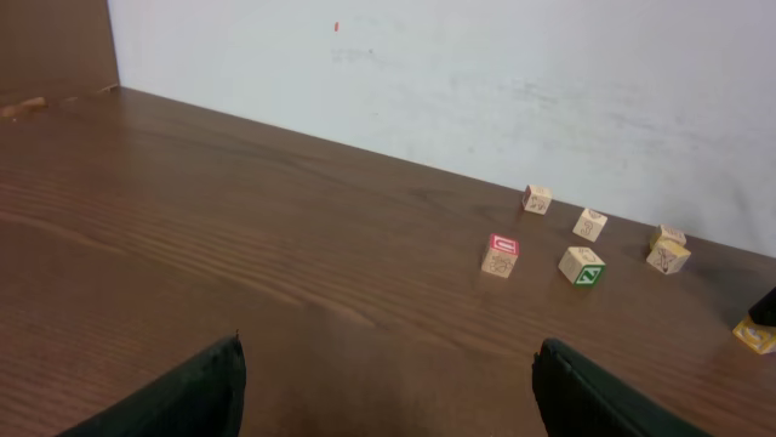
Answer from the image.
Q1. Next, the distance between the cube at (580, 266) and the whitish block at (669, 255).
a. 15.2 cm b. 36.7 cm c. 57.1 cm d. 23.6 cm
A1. a.

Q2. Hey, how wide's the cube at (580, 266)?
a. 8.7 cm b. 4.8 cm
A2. b.

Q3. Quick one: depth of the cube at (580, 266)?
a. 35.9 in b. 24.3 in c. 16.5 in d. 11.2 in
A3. c.

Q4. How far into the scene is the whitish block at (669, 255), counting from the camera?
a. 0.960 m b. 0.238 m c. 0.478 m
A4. c.

